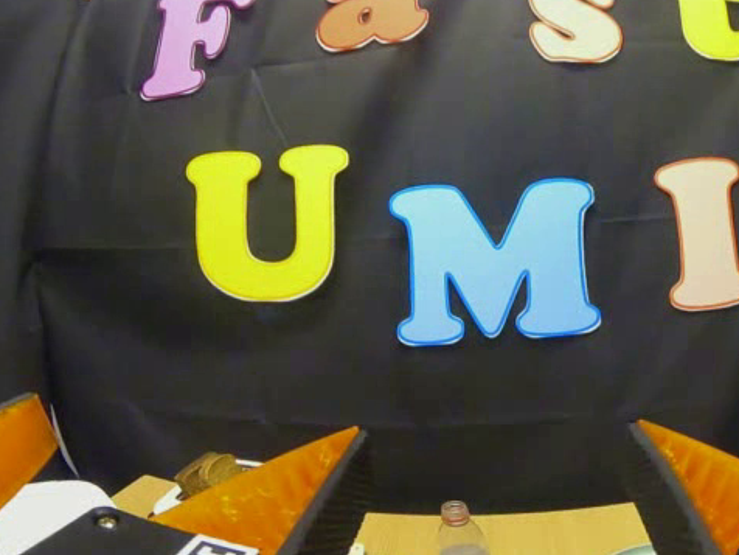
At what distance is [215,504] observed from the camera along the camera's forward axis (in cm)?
10.7

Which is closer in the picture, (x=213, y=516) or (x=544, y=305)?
(x=213, y=516)

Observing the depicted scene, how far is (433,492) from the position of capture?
873 millimetres

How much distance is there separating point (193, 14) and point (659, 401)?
1.33 meters

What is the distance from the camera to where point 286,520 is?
0.336 ft

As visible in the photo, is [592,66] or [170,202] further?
[170,202]

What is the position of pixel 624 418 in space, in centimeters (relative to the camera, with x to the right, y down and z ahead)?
(44.1, 30.6, 78.5)

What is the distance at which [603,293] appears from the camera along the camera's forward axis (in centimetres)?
80.2

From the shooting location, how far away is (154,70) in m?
0.94

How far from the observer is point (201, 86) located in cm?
95.1

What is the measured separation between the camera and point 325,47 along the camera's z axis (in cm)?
91.7

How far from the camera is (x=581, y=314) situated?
81.1cm

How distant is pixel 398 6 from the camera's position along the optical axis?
2.931 feet

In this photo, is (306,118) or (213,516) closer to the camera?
(213,516)

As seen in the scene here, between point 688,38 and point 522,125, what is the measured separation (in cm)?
45.1

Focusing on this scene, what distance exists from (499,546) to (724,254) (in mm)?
706

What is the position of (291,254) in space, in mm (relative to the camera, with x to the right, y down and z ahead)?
(-146, -46, 915)

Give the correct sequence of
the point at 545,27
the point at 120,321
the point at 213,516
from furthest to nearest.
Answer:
1. the point at 120,321
2. the point at 545,27
3. the point at 213,516

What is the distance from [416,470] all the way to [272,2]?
1.14 metres

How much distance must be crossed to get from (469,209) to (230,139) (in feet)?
1.65

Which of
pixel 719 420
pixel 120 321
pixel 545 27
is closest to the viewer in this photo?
pixel 719 420

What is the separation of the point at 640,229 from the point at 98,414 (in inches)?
46.97

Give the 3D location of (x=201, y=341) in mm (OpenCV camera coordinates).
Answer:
(-341, 148, 955)
